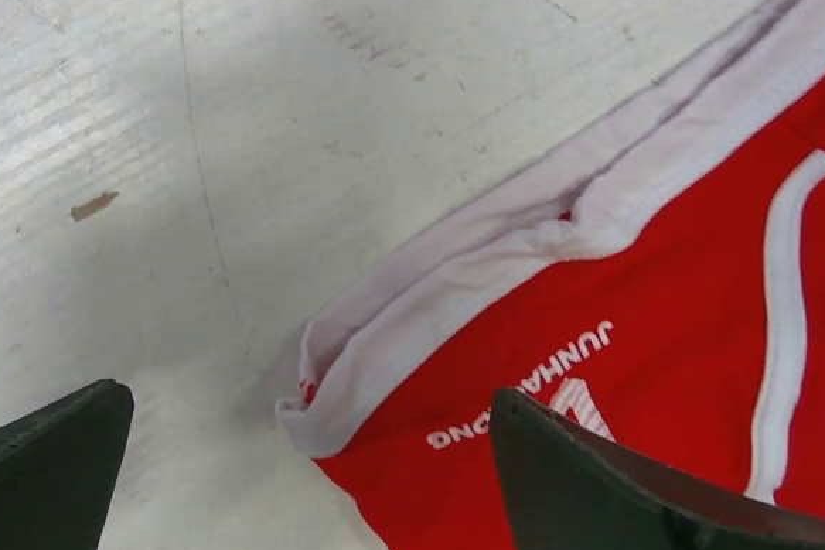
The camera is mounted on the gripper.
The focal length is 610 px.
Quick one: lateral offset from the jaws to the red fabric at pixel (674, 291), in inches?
4.3 to the right
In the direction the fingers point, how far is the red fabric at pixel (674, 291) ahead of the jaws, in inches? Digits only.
1.7
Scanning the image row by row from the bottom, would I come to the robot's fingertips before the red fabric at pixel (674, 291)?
yes
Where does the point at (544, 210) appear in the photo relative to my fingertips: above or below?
above
